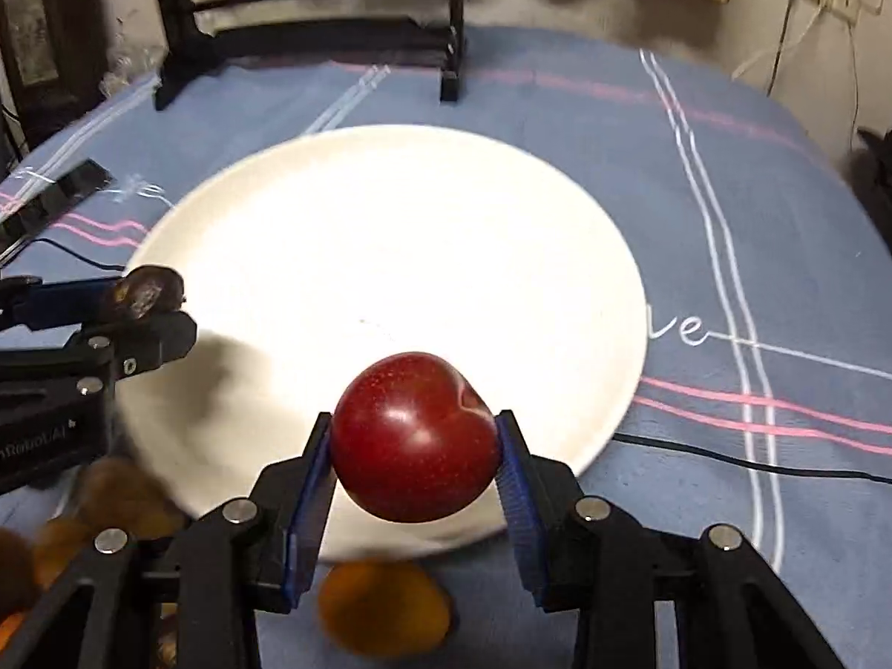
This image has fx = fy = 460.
Can you estimate how wide the red plum near (412, 437) actually is? Use millimeters. Leave out the unit.

37

What distance separates the red plum near (412, 437) from the camera? Use millimeters. Leave out the unit.

91

